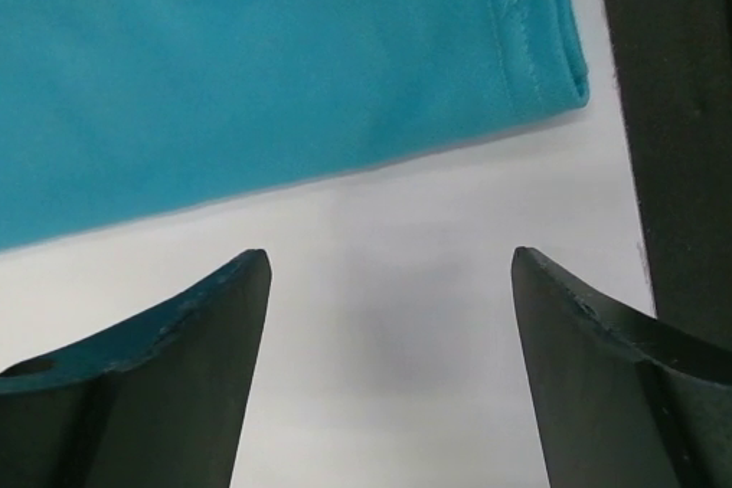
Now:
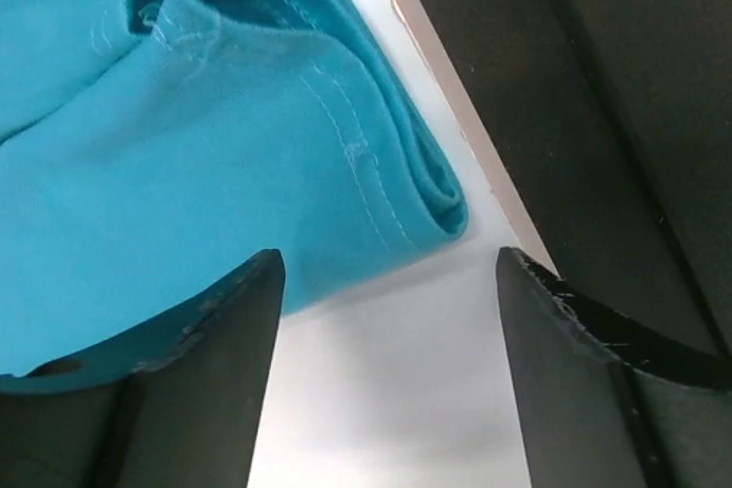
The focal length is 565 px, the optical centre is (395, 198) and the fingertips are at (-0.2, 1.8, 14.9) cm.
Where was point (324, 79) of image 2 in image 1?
out of view
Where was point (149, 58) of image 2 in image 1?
out of view
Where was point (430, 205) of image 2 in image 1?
[571, 65]
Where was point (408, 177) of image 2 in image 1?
[557, 33]
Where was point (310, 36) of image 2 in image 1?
out of view
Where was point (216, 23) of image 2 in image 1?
out of view
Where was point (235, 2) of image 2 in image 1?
out of view
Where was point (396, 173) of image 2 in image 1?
[545, 28]
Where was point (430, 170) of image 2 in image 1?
[574, 34]
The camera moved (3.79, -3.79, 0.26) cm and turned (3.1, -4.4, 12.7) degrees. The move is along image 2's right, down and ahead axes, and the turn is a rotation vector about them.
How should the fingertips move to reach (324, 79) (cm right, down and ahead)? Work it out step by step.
Match in image 1: out of view, so can't triangulate
Depth by eye ~ 14.8 cm
Right of the camera = (x - centre x) * depth / focal length = (324 - 395) * 14.8 / 565 = -1.9 cm
Down from the camera = (y - centre y) * depth / focal length = (79 - 198) * 14.8 / 565 = -3.1 cm
Offset = (right, down, depth) - fingertips = (-1.9, -3.1, 14.8) - (-0.2, 1.8, 14.9) = (-1.7, -4.9, -0.1) cm
Would closing now pinch that exact spot? no
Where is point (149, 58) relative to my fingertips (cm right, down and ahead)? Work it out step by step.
Match in image 1: out of view, so can't triangulate
Depth by eye ~ 14.9 cm
Right of the camera = (x - centre x) * depth / focal length = (149 - 395) * 14.9 / 565 = -6.5 cm
Down from the camera = (y - centre y) * depth / focal length = (58 - 198) * 14.9 / 565 = -3.7 cm
Offset = (right, down, depth) - fingertips = (-6.5, -3.7, 14.9) - (-0.2, 1.8, 14.9) = (-6.3, -5.5, 0.0) cm
Would closing now pinch that exact spot? no
